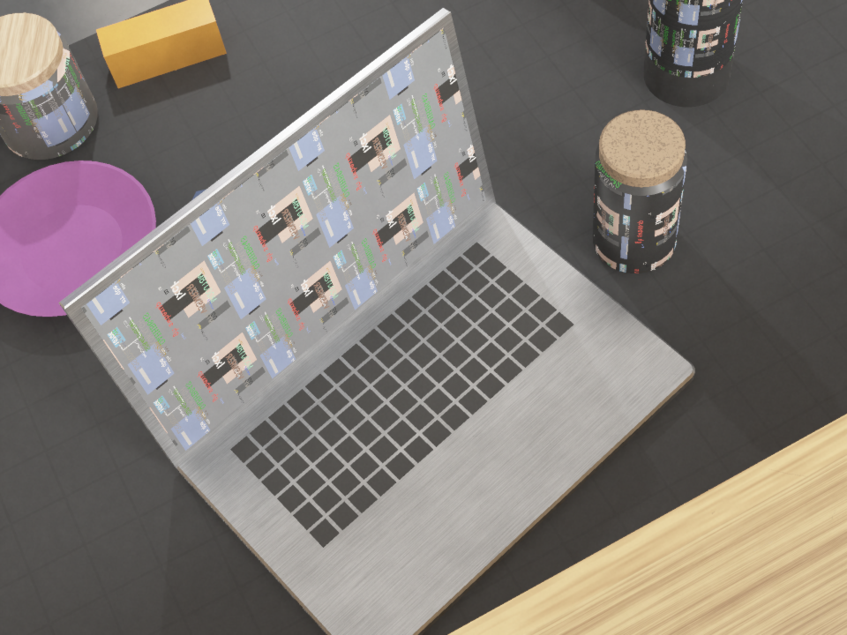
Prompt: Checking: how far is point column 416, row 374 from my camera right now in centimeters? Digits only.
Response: 104.0

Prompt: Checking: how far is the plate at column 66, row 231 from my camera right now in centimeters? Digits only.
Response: 115.0

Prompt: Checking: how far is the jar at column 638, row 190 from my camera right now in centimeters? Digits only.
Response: 97.7

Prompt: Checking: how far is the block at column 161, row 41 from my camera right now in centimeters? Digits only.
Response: 119.9

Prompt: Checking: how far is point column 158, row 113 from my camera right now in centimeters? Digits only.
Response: 121.1

